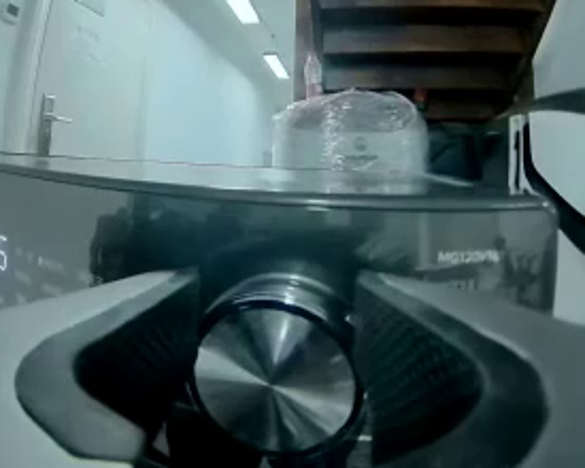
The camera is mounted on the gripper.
Depth to the surface at column 290, row 324, please.
Answer:
That's 10.3 centimetres.
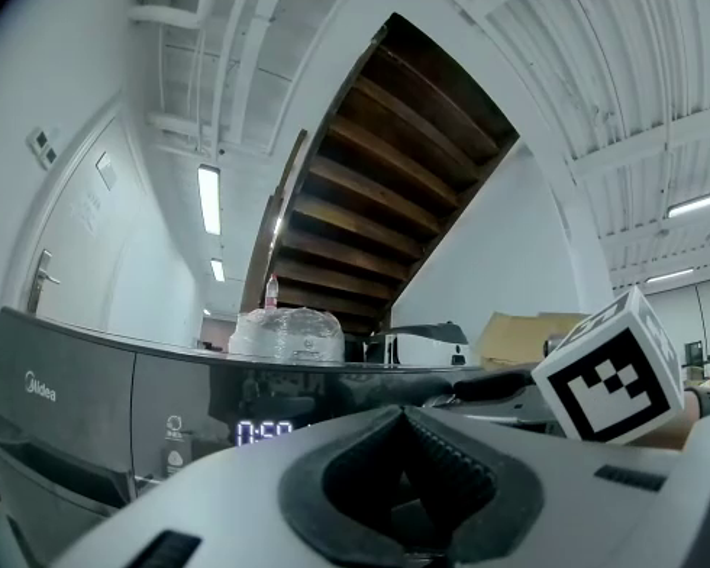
Depth to the surface at column 435, row 232, please.
Answer:
That's 177.2 centimetres.
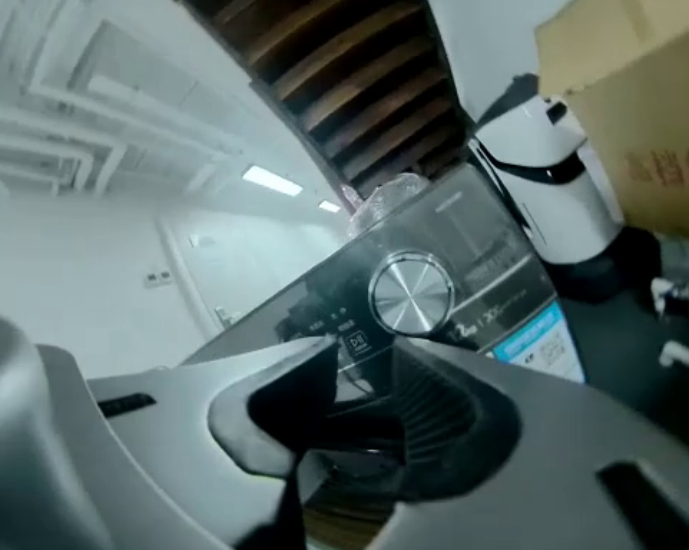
Depth to the dial at column 410, row 294, please.
Answer:
That's 15.5 centimetres.
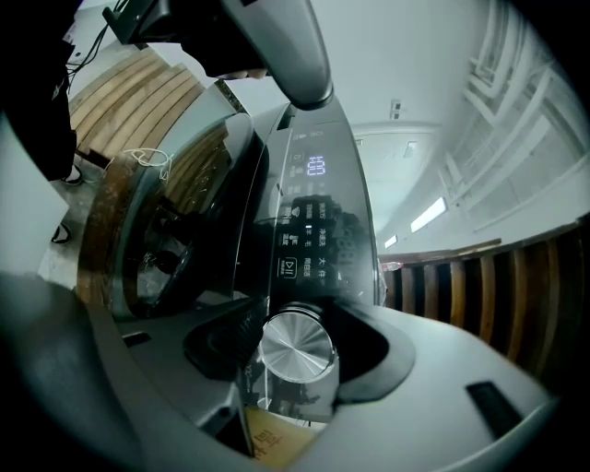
Depth to the display at column 315, row 166, please.
Answer:
That's 15.3 centimetres.
